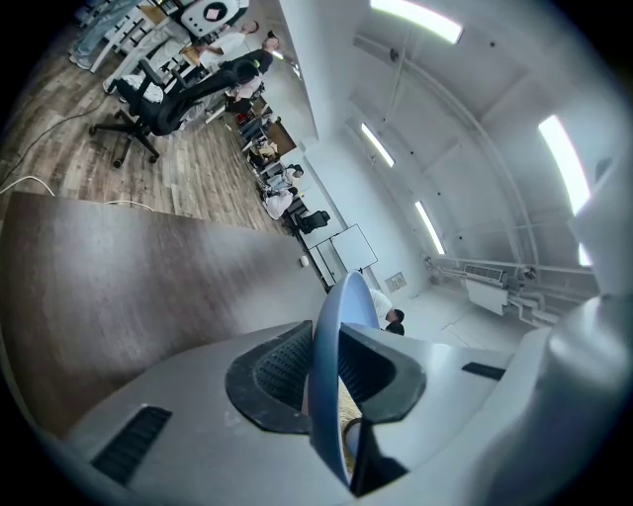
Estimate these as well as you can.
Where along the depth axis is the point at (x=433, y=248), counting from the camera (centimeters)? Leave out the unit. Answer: 332.7
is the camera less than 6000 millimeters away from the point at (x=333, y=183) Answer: Yes
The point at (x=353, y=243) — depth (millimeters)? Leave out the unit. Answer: 3977
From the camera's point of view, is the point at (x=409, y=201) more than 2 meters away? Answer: Yes
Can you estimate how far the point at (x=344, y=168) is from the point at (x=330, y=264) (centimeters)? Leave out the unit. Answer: 290.1
